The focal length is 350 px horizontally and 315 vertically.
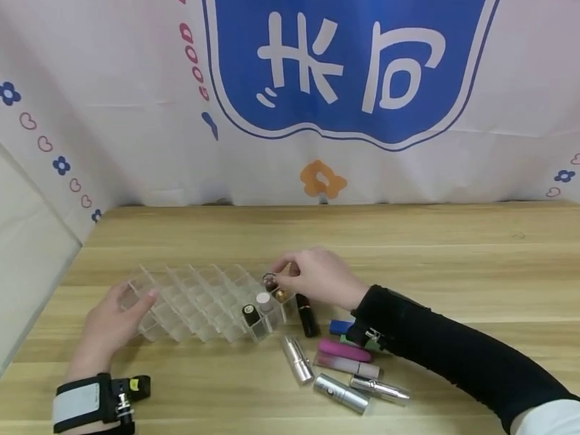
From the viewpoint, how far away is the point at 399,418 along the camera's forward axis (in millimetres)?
421

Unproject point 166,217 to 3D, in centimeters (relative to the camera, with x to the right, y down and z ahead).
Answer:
(-23.8, 0.1, 71.3)

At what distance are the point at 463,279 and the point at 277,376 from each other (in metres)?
0.343

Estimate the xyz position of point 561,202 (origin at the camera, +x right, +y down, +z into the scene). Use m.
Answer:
(0.577, -0.038, 0.687)

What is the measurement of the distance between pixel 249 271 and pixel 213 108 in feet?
0.963

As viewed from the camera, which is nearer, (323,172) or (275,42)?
(275,42)

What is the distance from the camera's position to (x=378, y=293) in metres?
0.406

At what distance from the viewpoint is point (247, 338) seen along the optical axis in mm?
517

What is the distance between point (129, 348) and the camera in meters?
0.533

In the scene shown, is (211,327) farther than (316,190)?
No

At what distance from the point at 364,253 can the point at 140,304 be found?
0.354 metres

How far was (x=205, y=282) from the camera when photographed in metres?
0.561

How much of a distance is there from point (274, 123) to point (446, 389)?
0.509m

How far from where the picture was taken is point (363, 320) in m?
0.405

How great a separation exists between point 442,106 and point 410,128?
61 millimetres

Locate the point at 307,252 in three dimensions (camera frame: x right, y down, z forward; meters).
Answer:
(0.023, 0.051, 0.459)

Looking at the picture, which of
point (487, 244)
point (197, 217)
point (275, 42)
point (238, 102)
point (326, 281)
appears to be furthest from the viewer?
point (197, 217)

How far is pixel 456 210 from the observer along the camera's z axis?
0.690 meters

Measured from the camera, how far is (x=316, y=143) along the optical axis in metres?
0.605

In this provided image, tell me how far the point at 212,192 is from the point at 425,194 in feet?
1.433

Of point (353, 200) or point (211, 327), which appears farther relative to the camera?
point (353, 200)

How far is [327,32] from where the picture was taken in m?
0.436

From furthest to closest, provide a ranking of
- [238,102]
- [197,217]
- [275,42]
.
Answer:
[197,217] → [238,102] → [275,42]
